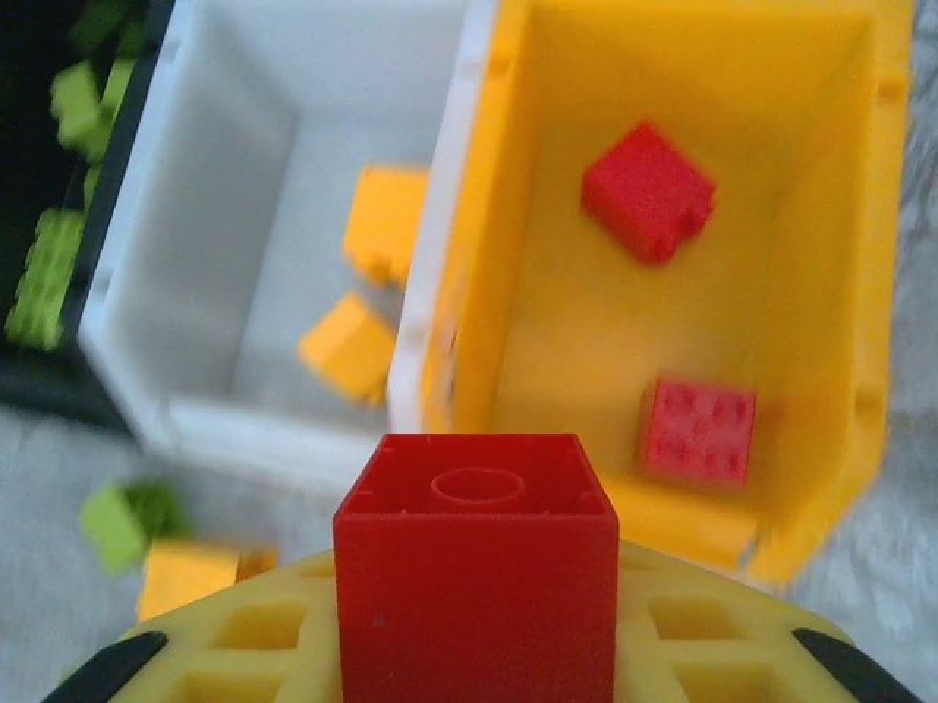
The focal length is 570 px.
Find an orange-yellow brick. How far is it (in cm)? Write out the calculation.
Pixel: (349, 347)
Opposite edges: (328, 383), (387, 325)
Size in pixels = sqrt((387 - 328)^2 + (383 - 325)^2) = 83 px
True size: about 3.2 cm
Depth = focal length * true size / size in pixels = 570 * 3.2 / 83 = 22.0 cm
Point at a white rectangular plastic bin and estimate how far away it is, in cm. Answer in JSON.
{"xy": [279, 95], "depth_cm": 25.7}
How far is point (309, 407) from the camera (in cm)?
25.2
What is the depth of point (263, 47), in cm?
23.0
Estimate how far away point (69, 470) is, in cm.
27.1
